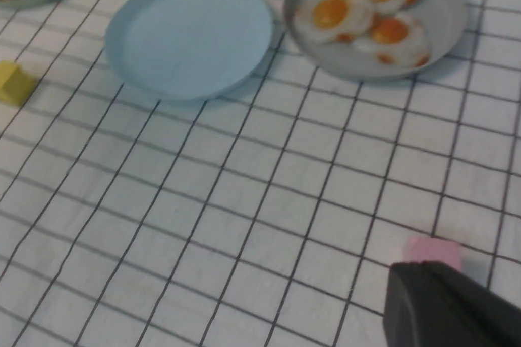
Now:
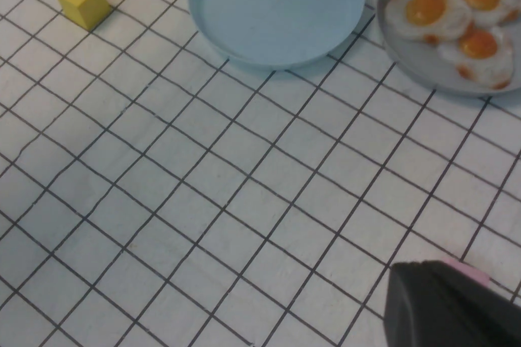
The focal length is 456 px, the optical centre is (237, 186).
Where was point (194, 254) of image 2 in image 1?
[169, 291]
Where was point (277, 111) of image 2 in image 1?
[218, 136]
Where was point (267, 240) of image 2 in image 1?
[238, 260]
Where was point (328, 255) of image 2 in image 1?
[302, 260]
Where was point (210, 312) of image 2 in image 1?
[198, 344]
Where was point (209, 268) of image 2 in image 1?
[187, 302]
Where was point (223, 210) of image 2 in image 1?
[189, 241]
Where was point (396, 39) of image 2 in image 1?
[315, 43]
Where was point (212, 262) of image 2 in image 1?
[189, 296]
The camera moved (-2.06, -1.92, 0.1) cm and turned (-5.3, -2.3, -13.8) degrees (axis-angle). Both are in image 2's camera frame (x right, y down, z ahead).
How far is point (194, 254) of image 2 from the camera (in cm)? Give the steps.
Match in image 1: (169, 291)
Lens distortion: small
Corrected for the turn = (169, 291) rotated by (5.3, 2.3, 13.8) degrees = (171, 231)
Disparity in x = 171 − 194 = -23 px
Pixels from centre = 171 − 237 = -66 px
Depth = (focal length × move right − pixels from centre × move ahead) / disparity = (456 × (-2.06) − (-66) × 0.1) / (-23) = (-939.36 − (-6.6)) / (-23) = -932.76 / (-23) = 40.6 cm
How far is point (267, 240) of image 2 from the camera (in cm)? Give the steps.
Match in image 1: (238, 260)
Lens distortion: small
Corrected for the turn = (238, 260) rotated by (5.3, 2.3, 13.8) degrees = (244, 218)
Disparity in x = 244 − 267 = -23 px
Pixels from centre = 244 − 237 = 7 px
Depth = (focal length × move right − pixels from centre × move ahead) / disparity = (456 × (-2.06) − 7 × 0.1) / (-23) = (-939.36 − 0.7) / (-23) = -940.06 / (-23) = 40.9 cm
